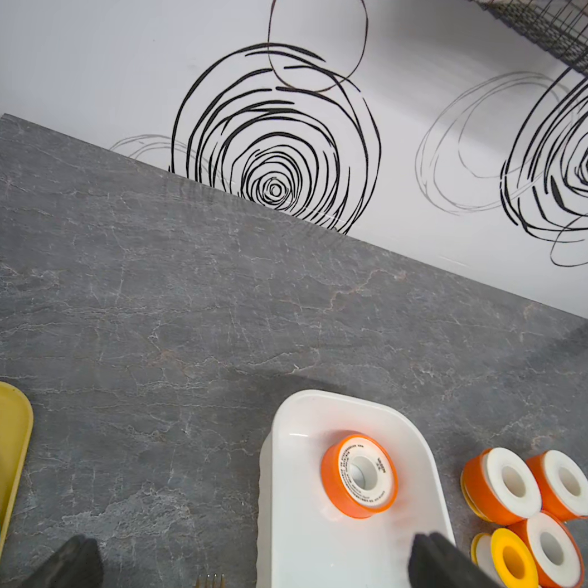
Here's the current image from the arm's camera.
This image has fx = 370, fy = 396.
- width (the roll located at (500, 489)) (cm): 7.9
- the roll located at (500, 489) distance from viewpoint (cm): 38.6
